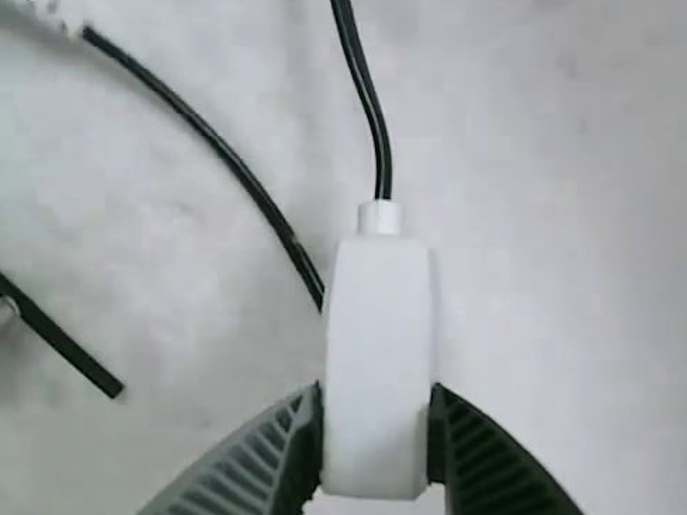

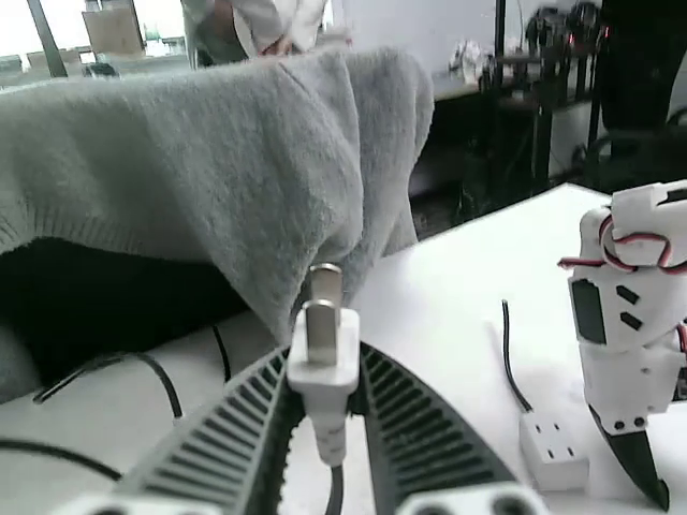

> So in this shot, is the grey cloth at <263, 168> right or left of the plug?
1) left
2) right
1
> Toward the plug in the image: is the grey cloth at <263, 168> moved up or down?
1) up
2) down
2
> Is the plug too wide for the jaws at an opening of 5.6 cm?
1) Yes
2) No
2
